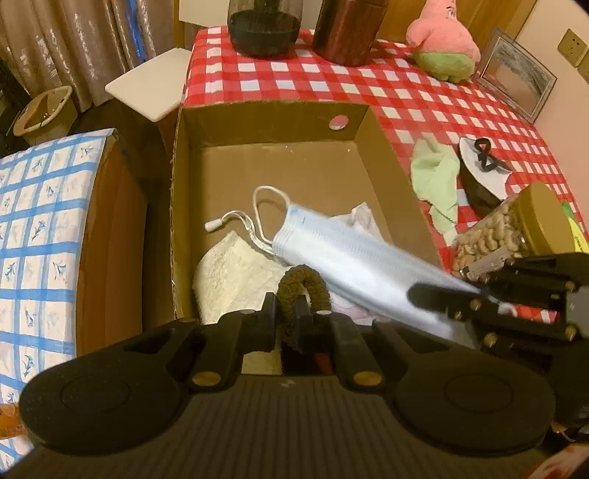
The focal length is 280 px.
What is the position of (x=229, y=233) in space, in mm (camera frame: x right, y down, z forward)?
(-55, -1, 256)

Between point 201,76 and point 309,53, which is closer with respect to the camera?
point 201,76

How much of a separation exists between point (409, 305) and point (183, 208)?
0.660 ft

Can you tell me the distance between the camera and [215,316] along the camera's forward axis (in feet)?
0.631

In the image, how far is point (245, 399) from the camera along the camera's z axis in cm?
5.2

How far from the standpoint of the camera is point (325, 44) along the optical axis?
0.414 meters

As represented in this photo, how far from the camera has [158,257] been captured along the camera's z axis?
999 millimetres

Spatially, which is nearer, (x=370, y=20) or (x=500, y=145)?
(x=370, y=20)

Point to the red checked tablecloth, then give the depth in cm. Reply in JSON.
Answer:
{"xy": [368, 88], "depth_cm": 41.4}

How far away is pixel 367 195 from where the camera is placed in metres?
0.310

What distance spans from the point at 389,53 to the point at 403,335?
2.047 ft

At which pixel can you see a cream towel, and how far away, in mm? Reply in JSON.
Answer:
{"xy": [235, 273], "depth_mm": 226}

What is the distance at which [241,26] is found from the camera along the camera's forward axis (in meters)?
0.355

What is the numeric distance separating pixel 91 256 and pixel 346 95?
0.677m

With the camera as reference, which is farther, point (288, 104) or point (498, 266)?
point (288, 104)

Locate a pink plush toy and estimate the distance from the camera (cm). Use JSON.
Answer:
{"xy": [441, 40], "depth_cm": 38.8}

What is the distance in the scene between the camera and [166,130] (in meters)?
0.858

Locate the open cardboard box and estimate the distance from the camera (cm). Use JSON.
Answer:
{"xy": [273, 118], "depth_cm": 28.9}

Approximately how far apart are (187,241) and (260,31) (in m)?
0.363

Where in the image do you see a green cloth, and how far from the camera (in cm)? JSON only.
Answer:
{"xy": [436, 176], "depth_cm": 33.4}

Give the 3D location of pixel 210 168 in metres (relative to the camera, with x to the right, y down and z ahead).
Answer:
(-0.088, -0.074, 0.297)

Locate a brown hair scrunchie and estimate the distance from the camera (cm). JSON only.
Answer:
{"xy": [298, 289], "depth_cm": 14.7}

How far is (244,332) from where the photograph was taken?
94 millimetres
